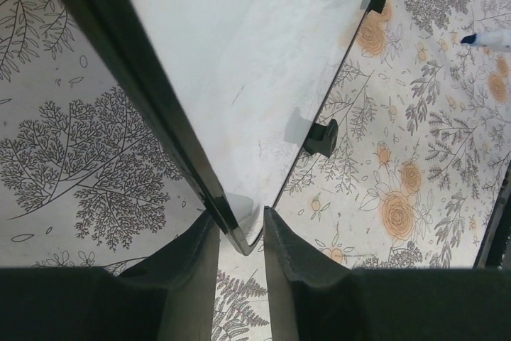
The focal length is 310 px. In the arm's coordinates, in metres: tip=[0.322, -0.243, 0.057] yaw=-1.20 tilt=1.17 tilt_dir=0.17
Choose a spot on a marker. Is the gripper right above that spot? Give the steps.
Marker: pixel (505, 40)
Going straight down, the gripper lands at: (211, 220)
Offset right in the picture ≈ 0.067 m
Offset up in the picture ≈ 0.057 m
Picture right, in the arm's axes = (cos(yaw), sin(yaw)) = (cos(-1.20), sin(-1.20)) = (0.362, -0.932)
Picture up, in the arm's axes = (-sin(yaw), cos(yaw)) = (0.932, 0.362)
Move = offset right × picture right + offset up × picture up = 0.067 × (0.362, -0.932) + 0.057 × (0.932, 0.362) = (0.077, -0.042) m
New position = tip + move = (0.322, -0.243) + (0.077, -0.042) = (0.399, -0.285) m
Length of the move = √(0.077² + (-0.042)²) = 0.088 m
Lined up (within 0.02 m)? 0.088 ≥ 0.02, so no
